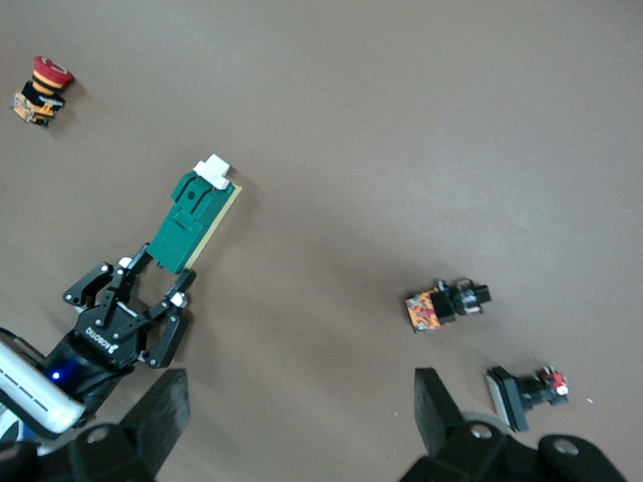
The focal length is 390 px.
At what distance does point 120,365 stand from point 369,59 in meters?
0.410

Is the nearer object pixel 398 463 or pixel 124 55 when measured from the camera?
pixel 398 463

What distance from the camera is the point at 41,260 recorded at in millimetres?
502

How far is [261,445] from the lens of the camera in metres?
0.444

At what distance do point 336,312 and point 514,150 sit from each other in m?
0.240

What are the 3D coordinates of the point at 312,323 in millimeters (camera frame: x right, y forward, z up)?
(-12, 423, -88)

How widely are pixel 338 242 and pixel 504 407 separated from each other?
0.223 metres

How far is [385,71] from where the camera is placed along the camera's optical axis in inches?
15.43

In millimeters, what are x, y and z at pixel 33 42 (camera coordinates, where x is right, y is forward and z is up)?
(-369, 490, 254)

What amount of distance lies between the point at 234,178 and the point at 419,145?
203 millimetres

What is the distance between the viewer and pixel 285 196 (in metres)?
0.423

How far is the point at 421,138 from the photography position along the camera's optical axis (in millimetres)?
388

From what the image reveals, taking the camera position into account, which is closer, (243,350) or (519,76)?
(519,76)

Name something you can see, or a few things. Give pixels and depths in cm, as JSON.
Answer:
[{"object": "load switch", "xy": [196, 216], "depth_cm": 39.8}]

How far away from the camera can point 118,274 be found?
428mm

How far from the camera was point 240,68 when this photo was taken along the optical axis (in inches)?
16.79

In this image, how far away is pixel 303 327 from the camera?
1.396 feet
